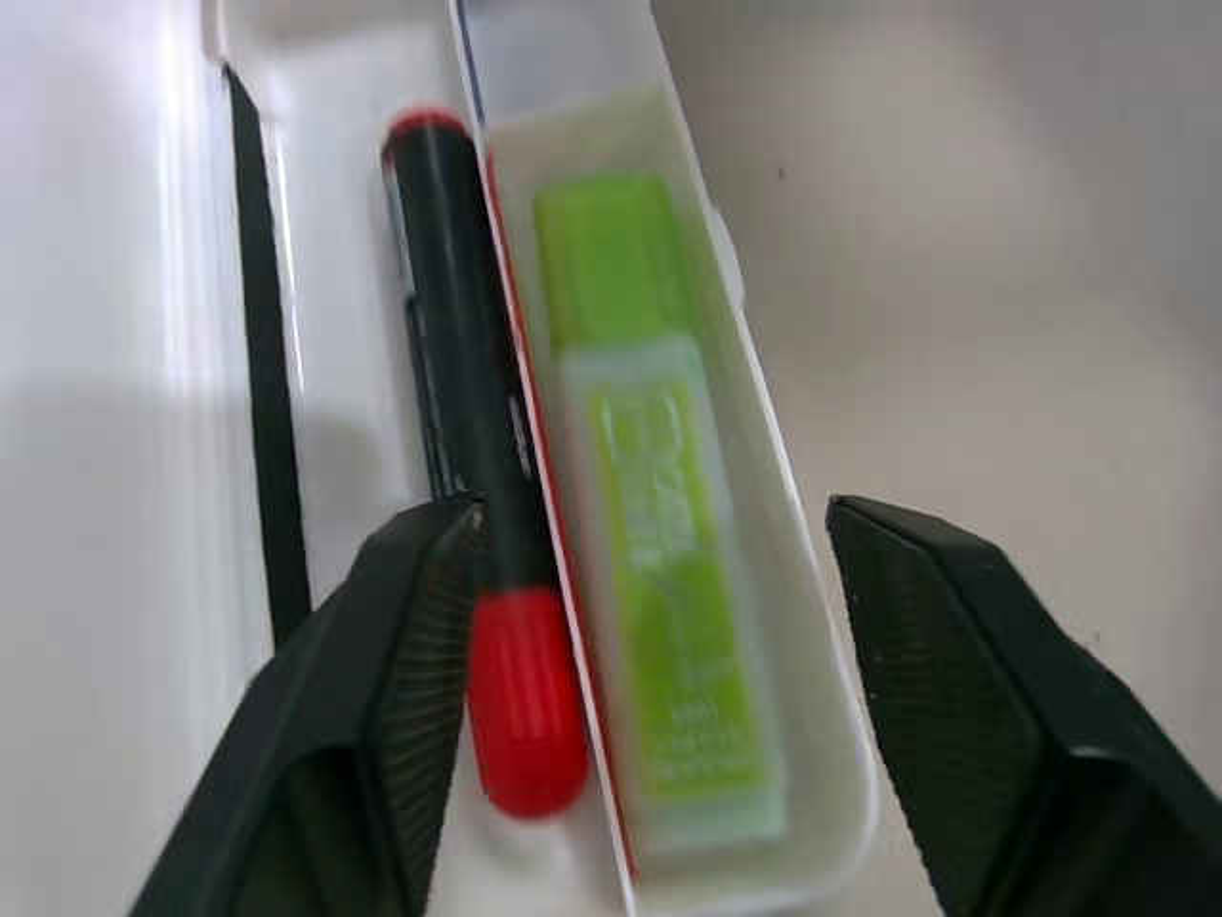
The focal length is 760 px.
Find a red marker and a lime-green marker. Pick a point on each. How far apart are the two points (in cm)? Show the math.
Red marker: at (524, 692), depth: about 10.8 cm
Lime-green marker: at (642, 472), depth: about 11.6 cm
Offset in the image plane: about 3.6 cm
Depth offset = 11.6 - 10.8 = 0.8 cm
Straight-line distance = sqrt(offset in the image plane^2 + depth offset^2) = sqrt(3.6^2 + 0.8^2) = 3.7 cm
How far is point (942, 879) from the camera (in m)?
0.07
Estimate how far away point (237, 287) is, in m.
0.15
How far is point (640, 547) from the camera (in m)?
0.11
